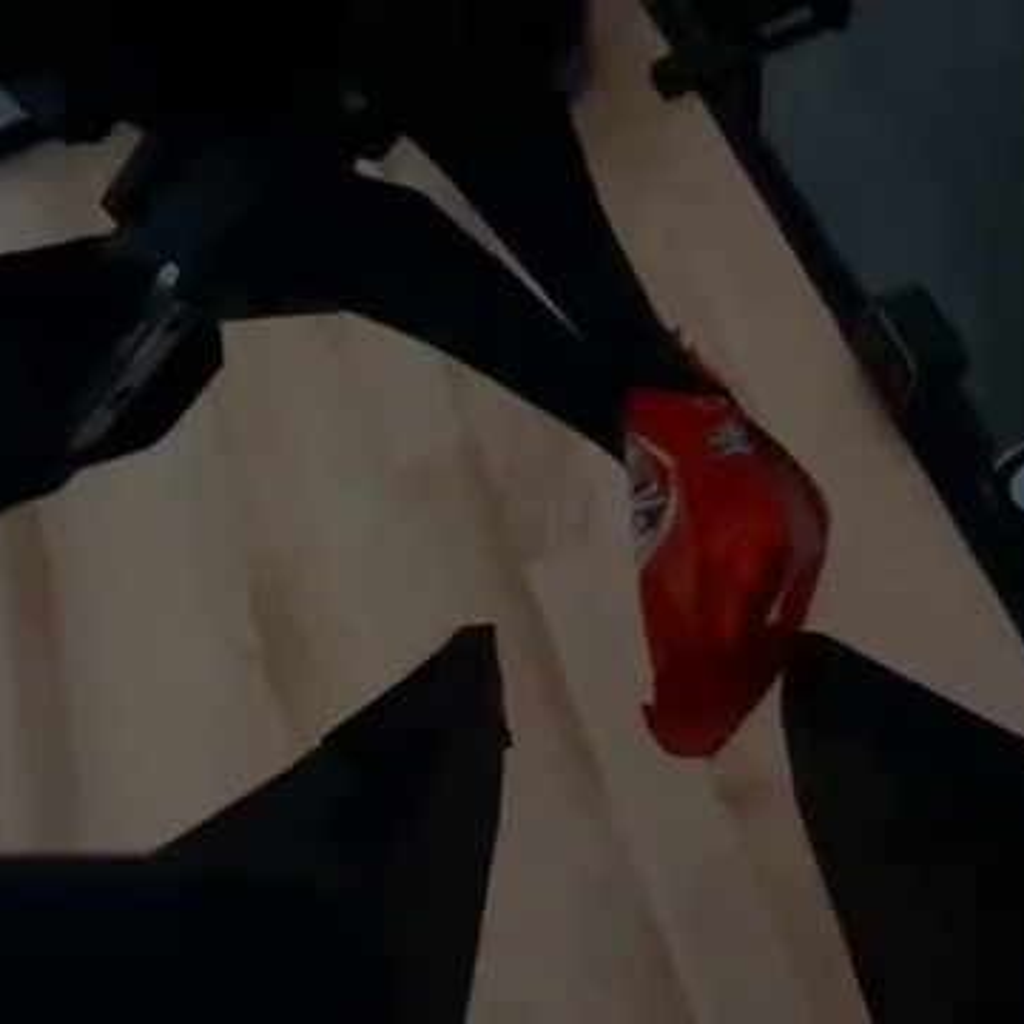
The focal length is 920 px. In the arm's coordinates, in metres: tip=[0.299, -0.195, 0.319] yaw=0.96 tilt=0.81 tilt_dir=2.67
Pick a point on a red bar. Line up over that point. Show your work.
Red bar: pixel (715, 556)
Spot straight below the gripper: (662, 700)
Gap right in the picture ≈ 0.008 m
Gap up in the picture ≈ 0.017 m
Picture right, in the arm's axes = (cos(yaw), sin(yaw)) = (cos(0.96), sin(0.96)) = (0.574, 0.819)
Picture up, in the arm's axes = (-sin(yaw), cos(yaw)) = (-0.819, 0.574)
Move = gap right × picture right + gap up × picture up = 0.008 × (0.574, 0.819) + 0.017 × (-0.819, 0.574) = (-0.009, 0.016) m
New position = tip + move = (0.299, -0.195) + (-0.009, 0.016) = (0.290, -0.179) m
Length of the move = √((-0.009)² + 0.016²) = 0.018 m
Already lined up (within 0.02 m)? 0.018 < 0.02, so yes
